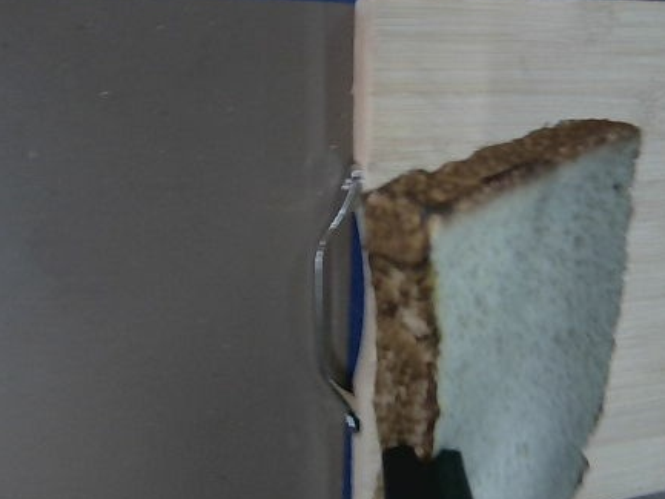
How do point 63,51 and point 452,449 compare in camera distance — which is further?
point 63,51

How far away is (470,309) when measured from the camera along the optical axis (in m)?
0.15

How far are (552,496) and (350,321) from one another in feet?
0.39

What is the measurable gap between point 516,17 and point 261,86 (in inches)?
3.86

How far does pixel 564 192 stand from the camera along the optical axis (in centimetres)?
17.1

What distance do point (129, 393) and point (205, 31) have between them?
0.14 m

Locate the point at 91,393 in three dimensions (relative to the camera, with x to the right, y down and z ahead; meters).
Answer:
(-0.092, 0.055, 0.281)

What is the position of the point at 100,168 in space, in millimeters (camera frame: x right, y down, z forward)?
(-81, -29, 254)

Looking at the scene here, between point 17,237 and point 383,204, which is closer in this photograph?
point 383,204

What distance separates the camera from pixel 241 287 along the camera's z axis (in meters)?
0.28

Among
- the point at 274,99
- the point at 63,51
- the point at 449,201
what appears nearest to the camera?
the point at 449,201

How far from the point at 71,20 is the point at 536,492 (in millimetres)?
204

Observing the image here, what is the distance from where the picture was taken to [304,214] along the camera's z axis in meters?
0.28

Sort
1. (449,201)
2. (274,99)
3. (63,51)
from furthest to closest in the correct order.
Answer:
(274,99)
(63,51)
(449,201)

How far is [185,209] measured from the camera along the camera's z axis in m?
0.27

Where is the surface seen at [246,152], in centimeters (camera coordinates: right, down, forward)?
(-3.2, -3.6, 26.6)

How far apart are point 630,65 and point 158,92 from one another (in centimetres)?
18.3

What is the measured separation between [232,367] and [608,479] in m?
0.20

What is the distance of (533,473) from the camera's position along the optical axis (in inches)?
7.41

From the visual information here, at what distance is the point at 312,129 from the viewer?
10.59 inches

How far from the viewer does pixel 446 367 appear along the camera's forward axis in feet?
0.50

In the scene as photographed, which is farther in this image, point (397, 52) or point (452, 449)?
point (397, 52)

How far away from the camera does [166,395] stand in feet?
0.95
